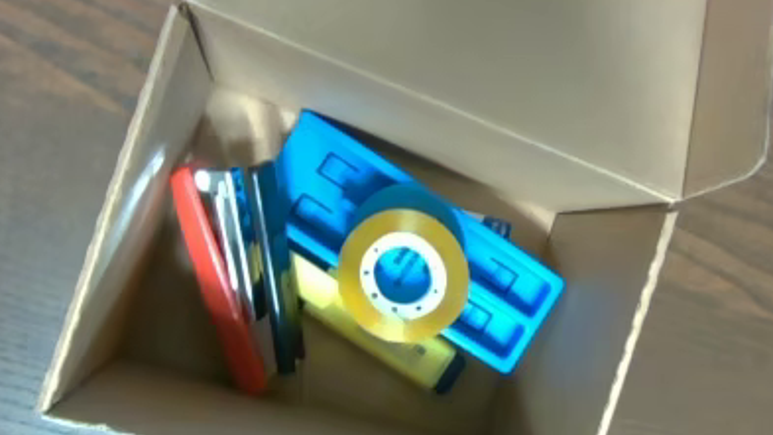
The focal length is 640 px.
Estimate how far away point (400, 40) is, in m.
0.214
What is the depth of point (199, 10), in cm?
19.9
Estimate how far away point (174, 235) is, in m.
0.288
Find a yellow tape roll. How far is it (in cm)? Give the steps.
Position in the image: (400, 229)
Edge pixels: (337, 275), (469, 275)
Size in the image = 469 − 337 = 132 px
Real size ≈ 5.4 cm
Distance = focal length × real size ÷ size in the image = 640 × 5.4 ÷ 132 = 26.2 cm
